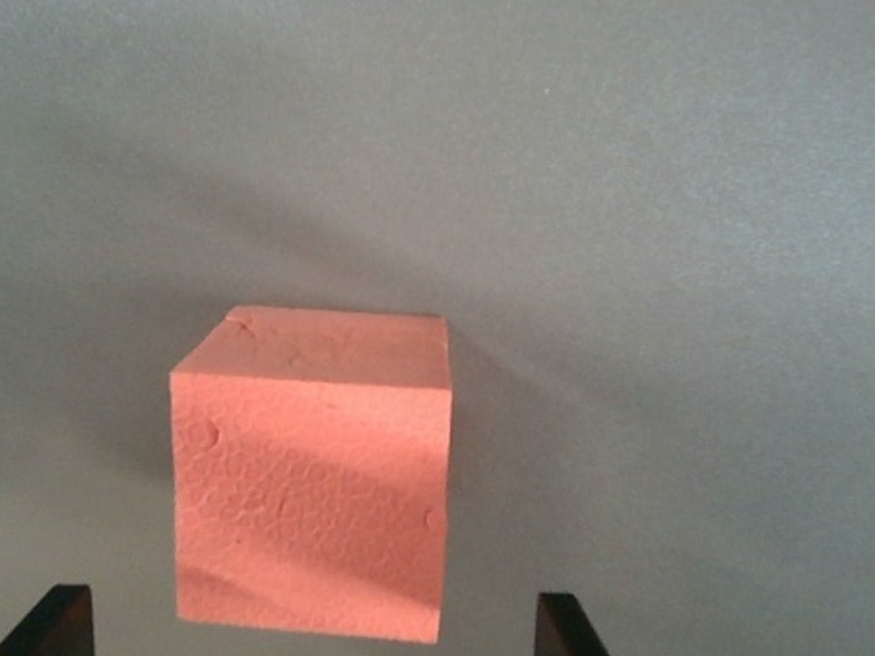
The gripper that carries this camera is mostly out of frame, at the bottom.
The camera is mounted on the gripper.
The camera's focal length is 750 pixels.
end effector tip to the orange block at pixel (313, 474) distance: 38 mm
